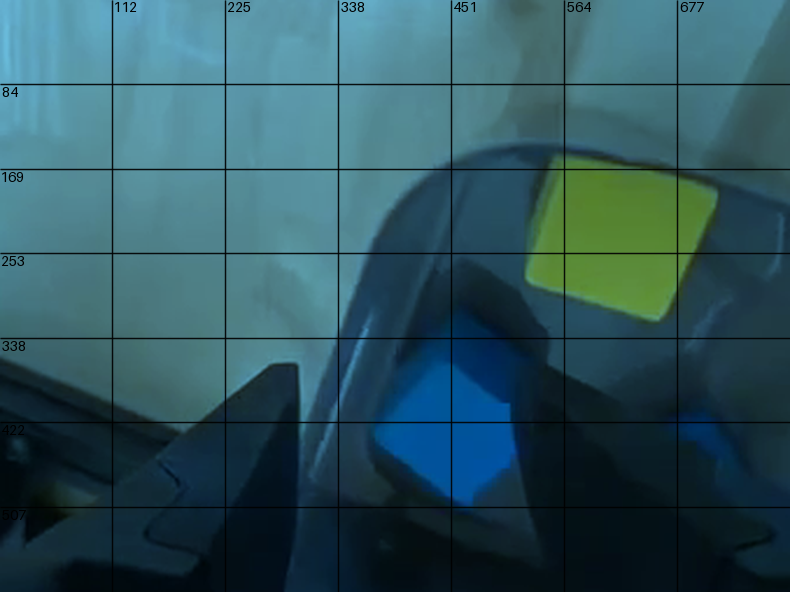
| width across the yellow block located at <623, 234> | 0.03 meters. |
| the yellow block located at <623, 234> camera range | 0.15 meters. |
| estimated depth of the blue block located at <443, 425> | 0.18 meters. |
